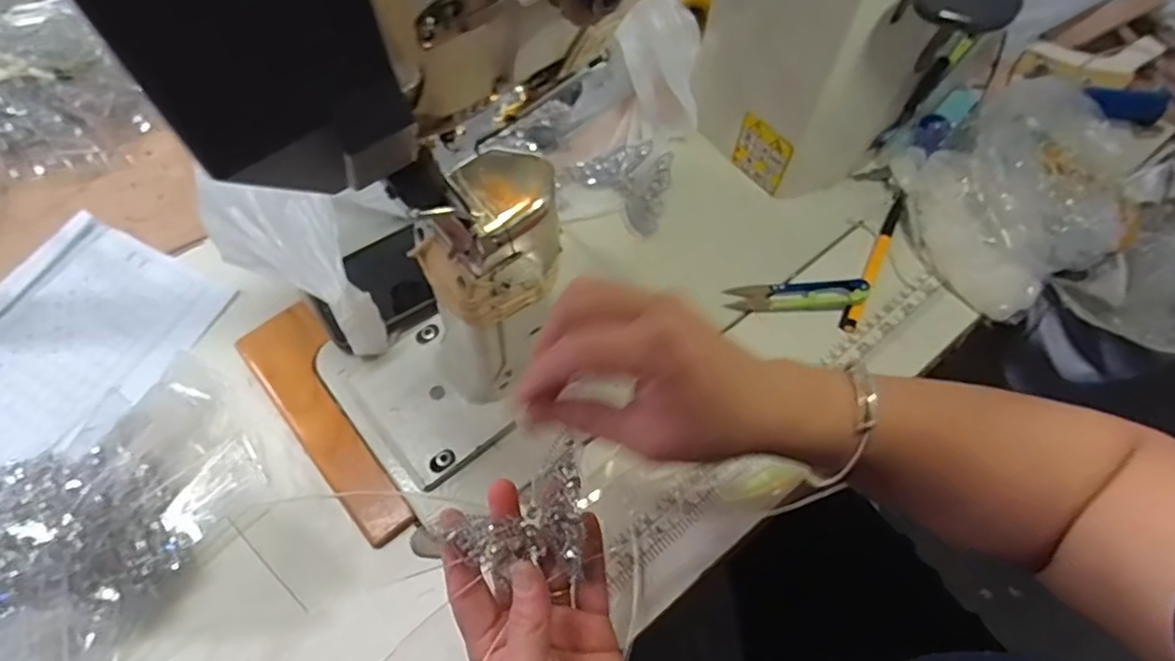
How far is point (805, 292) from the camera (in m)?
0.498
